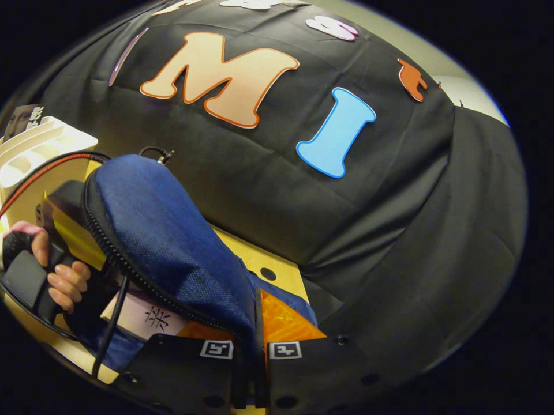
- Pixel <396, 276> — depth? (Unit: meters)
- approx. 0.571 meters
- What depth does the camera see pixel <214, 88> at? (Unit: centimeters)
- approx. 37.6 centimeters
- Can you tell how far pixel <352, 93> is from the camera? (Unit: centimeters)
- approx. 42.3 centimeters
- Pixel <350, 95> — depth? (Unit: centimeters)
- approx. 42.5 centimeters
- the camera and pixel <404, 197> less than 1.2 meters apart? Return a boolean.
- true
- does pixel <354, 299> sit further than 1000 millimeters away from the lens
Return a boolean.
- false
